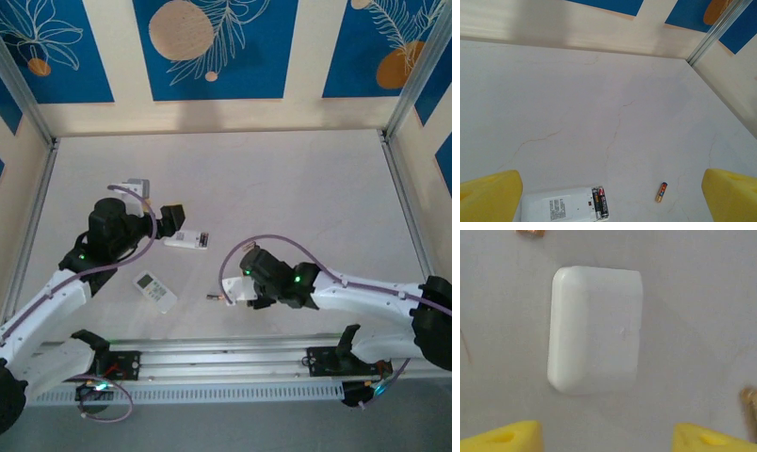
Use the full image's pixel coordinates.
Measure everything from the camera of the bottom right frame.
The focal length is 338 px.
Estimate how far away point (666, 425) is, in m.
0.174
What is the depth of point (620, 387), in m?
0.158
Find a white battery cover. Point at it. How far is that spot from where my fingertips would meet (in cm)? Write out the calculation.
Where the fingertips would meet: pixel (607, 437), depth ≈ 9.4 cm
White battery cover: pixel (594, 329), depth ≈ 14.8 cm
Ahead = object depth - fingertip depth = 14.8 - 9.4 = 5.4 cm
Right of the fingertips ≈ -0.5 cm
Down from the fingertips ≈ -2.8 cm
Straight-line distance = sqrt(ahead^2 + right^2 + down^2) = sqrt(5.4^2 + (-0.5)^2 + (-2.8)^2) = 6.1 cm
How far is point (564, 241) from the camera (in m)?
0.137
